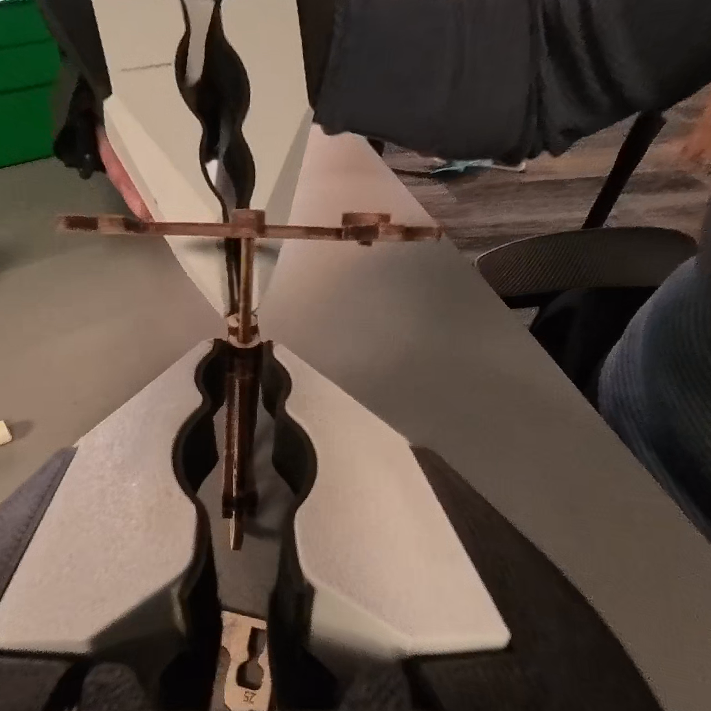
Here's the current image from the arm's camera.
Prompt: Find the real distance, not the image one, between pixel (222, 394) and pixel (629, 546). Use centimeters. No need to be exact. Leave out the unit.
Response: 17

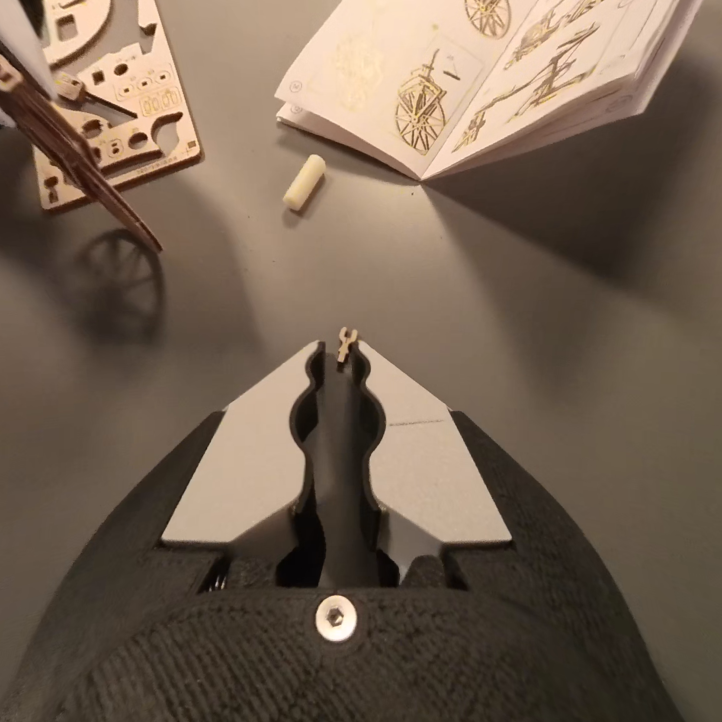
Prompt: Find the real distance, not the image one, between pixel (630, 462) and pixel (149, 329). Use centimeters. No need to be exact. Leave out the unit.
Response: 21

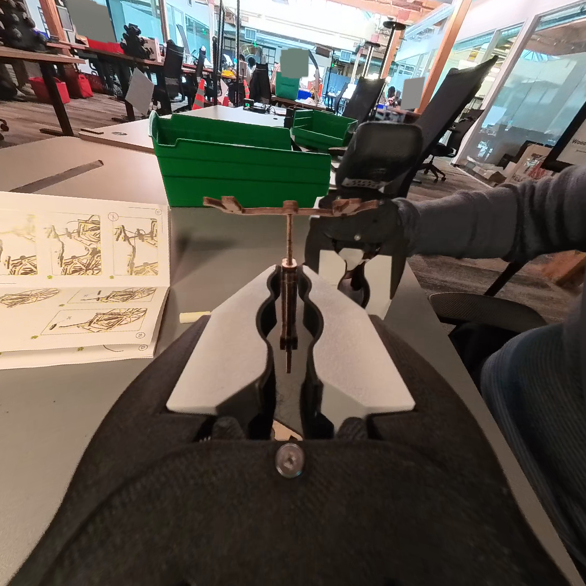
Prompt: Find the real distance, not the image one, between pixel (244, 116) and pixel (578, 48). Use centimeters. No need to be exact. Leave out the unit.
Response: 556

